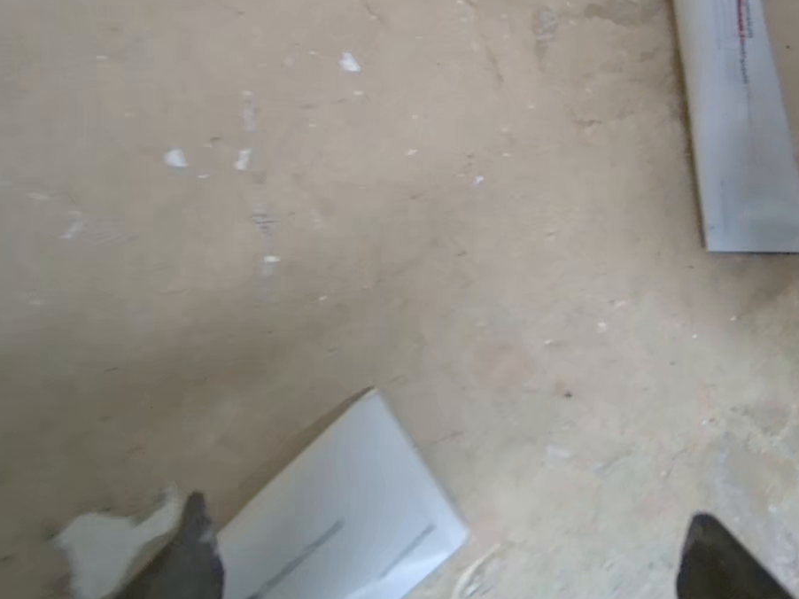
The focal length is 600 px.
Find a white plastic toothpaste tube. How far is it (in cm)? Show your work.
Pixel: (740, 123)
Edges: (682, 62), (771, 49)
Apparent size = sqrt((771 - 682)^2 + (62 - 49)^2) = 90 px
True size: about 3.8 cm
Depth = focal length * true size / apparent size = 600 * 3.8 / 90 = 25.3 cm
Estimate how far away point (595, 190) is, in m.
0.23
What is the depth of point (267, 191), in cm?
20.6
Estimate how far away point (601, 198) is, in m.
0.23
